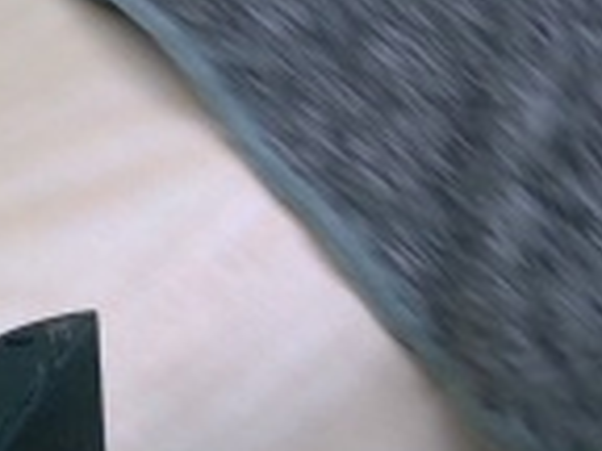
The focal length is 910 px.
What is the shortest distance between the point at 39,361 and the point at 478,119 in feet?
0.399

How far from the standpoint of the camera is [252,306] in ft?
0.540

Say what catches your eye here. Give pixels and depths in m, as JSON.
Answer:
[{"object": "cloth", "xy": [591, 60], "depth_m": 0.195}]

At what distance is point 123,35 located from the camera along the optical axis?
204 mm

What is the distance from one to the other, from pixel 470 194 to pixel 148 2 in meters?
0.086

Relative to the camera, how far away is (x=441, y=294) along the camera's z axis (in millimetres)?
165

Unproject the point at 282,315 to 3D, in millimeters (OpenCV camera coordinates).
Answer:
(-3, 16, 163)

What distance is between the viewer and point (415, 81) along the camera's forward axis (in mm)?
194

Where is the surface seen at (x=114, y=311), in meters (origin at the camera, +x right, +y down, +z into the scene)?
(-0.034, 0.016, 0.165)

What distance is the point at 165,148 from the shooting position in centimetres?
18.6

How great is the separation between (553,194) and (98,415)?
10.6 cm

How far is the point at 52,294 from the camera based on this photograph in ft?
0.549

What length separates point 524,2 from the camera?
0.674 ft

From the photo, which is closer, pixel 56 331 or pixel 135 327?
pixel 56 331

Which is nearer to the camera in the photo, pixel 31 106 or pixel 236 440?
pixel 236 440

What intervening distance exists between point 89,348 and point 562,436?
0.284 ft

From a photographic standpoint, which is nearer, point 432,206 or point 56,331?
point 56,331

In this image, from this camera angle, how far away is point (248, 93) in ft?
0.633
